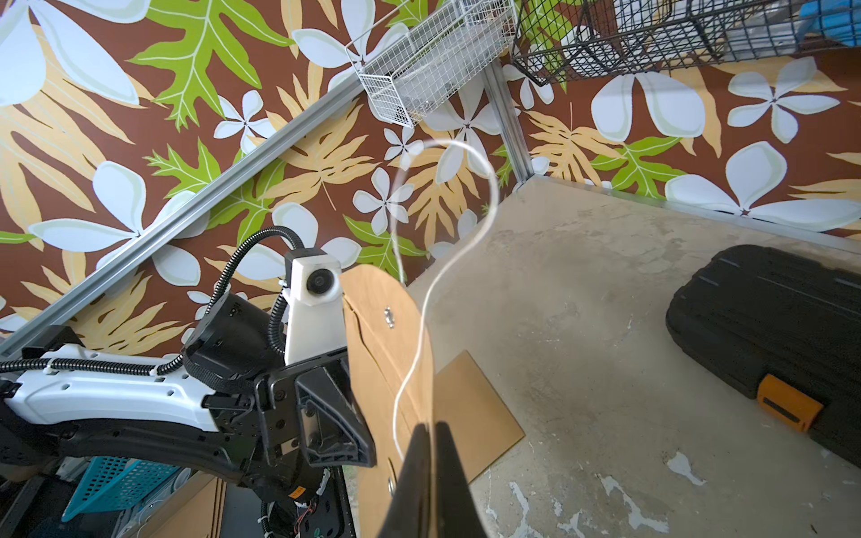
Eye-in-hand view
Question: from the fingertips, is the file bag at 386,354 under 0.033 m away
Answer: No.

